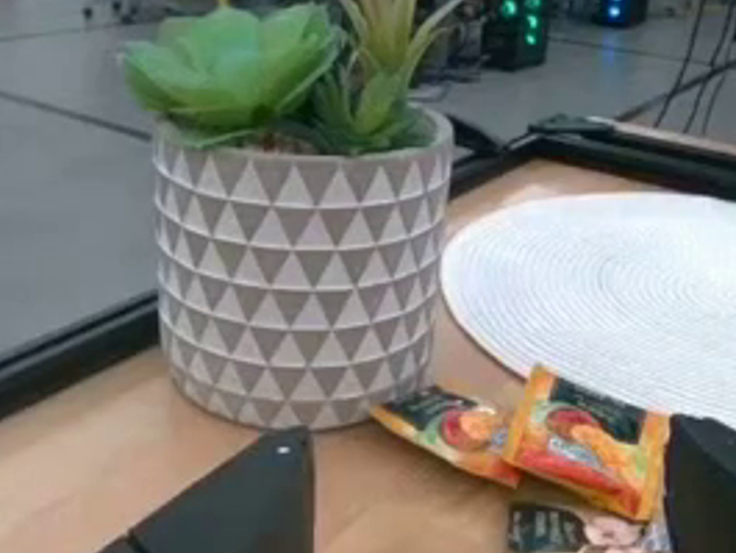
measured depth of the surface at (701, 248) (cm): 61
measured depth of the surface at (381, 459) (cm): 38
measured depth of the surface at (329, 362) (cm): 39
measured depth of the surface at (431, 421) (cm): 39
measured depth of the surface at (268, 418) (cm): 40
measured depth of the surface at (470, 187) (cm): 72
